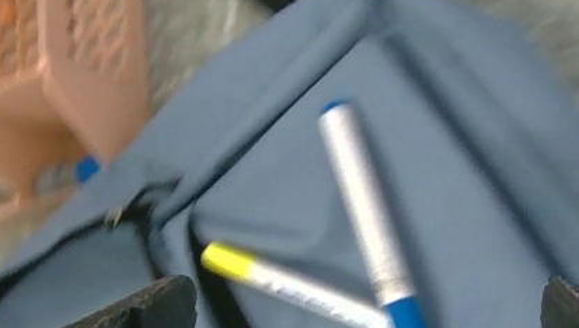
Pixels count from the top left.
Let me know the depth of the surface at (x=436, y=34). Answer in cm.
It's about 30.4 cm away.
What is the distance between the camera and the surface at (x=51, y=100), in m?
Approximately 0.438 m.
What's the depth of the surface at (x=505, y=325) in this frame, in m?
0.255 m from the camera.
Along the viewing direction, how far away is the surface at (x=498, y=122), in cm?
I'd say 27.9 cm.
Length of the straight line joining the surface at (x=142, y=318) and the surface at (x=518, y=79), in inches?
It's about 8.3 in.
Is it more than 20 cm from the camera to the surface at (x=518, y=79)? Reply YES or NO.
YES
